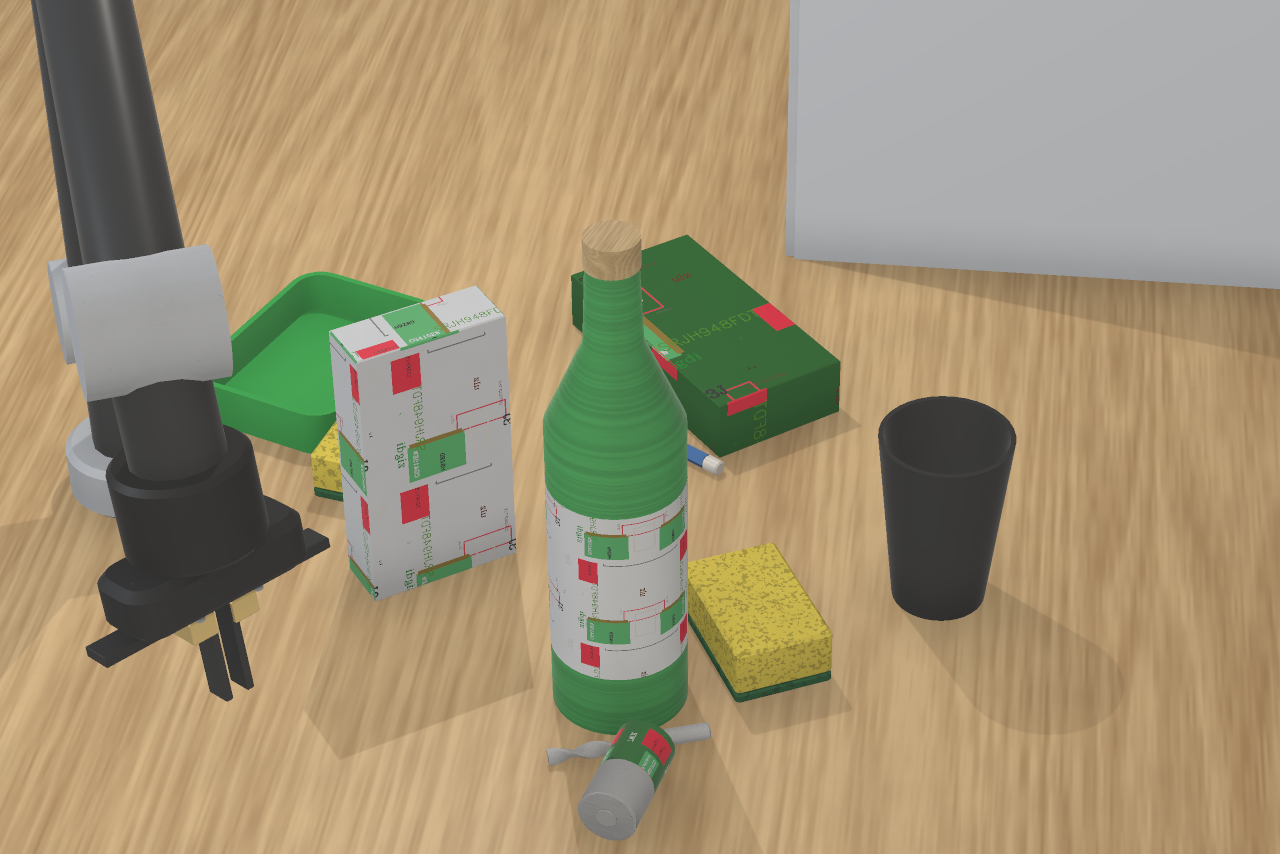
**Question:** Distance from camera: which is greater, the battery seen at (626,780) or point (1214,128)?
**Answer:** point (1214,128)

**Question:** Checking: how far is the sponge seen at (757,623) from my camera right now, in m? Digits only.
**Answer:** 1.70

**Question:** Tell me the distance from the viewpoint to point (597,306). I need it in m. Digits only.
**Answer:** 1.54

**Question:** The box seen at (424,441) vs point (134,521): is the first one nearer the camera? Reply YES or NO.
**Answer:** NO

